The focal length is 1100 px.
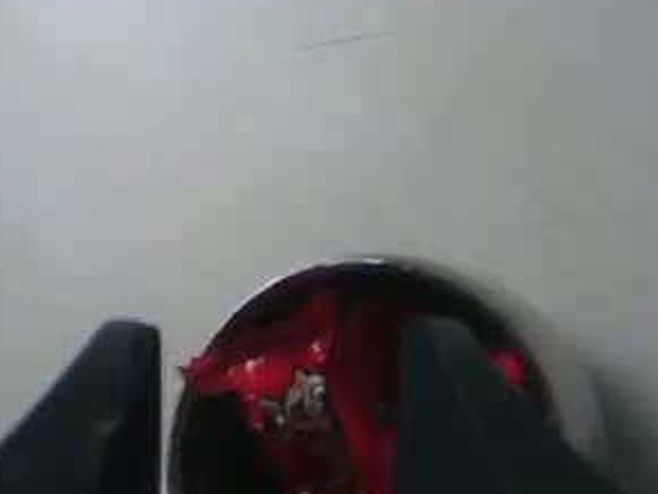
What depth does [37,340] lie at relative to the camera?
29.3cm

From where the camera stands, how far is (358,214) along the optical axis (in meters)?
0.272

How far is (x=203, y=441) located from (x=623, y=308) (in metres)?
0.105

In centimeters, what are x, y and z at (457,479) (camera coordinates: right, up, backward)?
(1.0, -1.9, -9.4)

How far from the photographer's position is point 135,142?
11.53 inches

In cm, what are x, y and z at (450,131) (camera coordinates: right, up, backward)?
(3.0, 2.8, -26.9)

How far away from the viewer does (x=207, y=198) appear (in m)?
0.284

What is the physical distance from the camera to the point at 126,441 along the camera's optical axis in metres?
0.097

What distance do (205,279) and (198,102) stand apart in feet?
0.154

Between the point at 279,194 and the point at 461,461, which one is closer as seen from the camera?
the point at 461,461

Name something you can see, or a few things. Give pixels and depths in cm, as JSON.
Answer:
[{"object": "red candy", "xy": [304, 403], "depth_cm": 19.2}]

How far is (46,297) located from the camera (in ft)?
0.964

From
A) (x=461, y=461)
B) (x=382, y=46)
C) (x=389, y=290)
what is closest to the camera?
(x=461, y=461)

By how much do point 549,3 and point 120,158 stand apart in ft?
0.388

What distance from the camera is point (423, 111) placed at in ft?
0.890

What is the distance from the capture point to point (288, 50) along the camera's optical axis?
28.4cm

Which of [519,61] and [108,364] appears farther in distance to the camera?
[519,61]

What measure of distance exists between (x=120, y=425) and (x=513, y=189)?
0.594 feet
